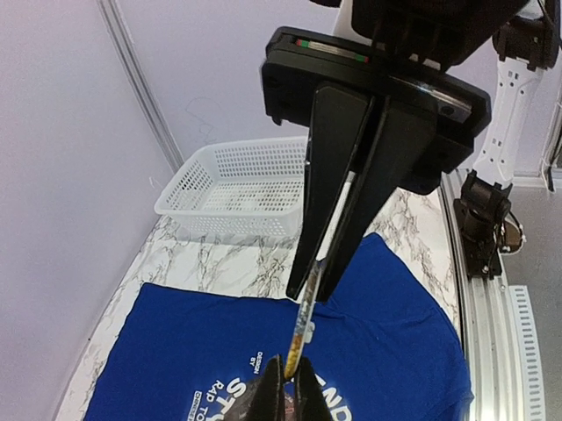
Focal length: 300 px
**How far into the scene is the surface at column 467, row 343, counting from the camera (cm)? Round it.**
37cm

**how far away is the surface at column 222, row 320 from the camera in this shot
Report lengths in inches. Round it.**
19in

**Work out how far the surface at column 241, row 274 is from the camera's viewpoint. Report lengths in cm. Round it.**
57cm

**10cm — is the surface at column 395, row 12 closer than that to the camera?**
Yes

